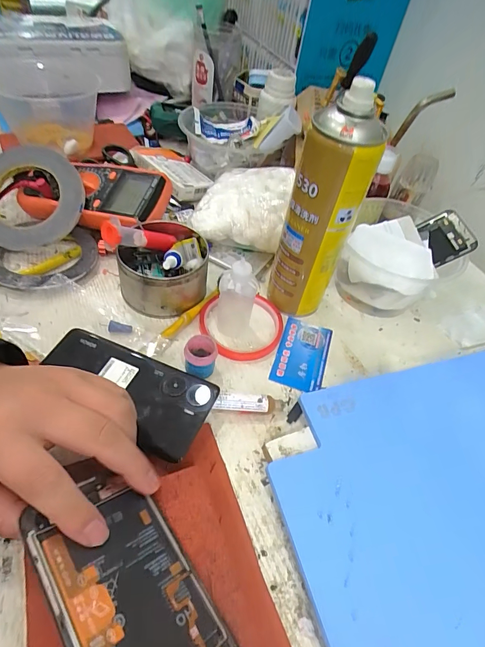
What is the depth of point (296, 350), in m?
0.398
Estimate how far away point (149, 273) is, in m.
0.385
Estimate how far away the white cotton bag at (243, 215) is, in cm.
49.1
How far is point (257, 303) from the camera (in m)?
0.399
